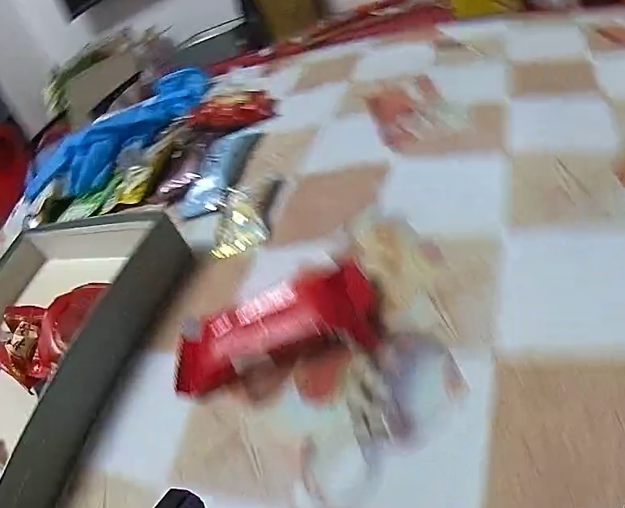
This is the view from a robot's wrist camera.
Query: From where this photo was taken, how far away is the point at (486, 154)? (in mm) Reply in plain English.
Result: The point at (486, 154) sits about 255mm away.
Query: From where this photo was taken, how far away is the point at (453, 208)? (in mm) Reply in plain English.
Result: The point at (453, 208) sits about 232mm away.
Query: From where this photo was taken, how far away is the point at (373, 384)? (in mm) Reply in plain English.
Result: The point at (373, 384) sits about 177mm away.
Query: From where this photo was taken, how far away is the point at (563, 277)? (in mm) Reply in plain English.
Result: The point at (563, 277) sits about 178mm away.
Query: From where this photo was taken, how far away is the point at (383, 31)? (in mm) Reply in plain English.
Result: The point at (383, 31) sits about 1214mm away.
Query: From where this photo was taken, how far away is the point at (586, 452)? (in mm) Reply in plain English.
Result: The point at (586, 452) sits about 126mm away.
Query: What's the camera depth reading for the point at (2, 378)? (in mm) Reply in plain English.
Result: 292mm or so.
